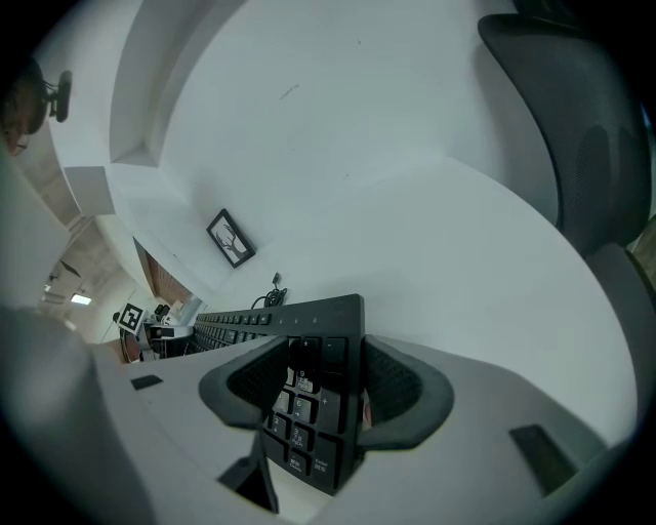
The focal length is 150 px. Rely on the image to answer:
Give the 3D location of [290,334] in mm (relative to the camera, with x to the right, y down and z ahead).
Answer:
(-29, 61, 115)

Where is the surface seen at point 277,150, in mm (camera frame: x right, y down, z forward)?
(-120, -262, 319)

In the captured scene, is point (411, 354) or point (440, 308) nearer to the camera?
point (411, 354)

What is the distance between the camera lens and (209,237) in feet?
1.811

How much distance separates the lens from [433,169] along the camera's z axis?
23.5 centimetres

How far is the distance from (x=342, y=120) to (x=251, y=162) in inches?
9.95

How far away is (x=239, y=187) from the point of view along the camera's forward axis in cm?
40.8

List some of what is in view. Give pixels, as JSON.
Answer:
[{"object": "keyboard", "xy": [309, 411]}]

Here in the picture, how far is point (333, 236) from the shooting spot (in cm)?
26.7

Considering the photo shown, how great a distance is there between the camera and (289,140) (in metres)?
0.300

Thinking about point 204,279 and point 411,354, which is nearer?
point 411,354

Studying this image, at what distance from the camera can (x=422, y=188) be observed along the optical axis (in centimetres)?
21.4

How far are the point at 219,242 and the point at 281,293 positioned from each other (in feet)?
1.676

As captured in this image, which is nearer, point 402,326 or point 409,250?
point 402,326

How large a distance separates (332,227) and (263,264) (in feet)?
0.705

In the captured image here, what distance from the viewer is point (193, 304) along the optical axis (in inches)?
34.63

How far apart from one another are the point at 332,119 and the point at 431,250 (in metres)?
0.316

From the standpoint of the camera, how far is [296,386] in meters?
0.095
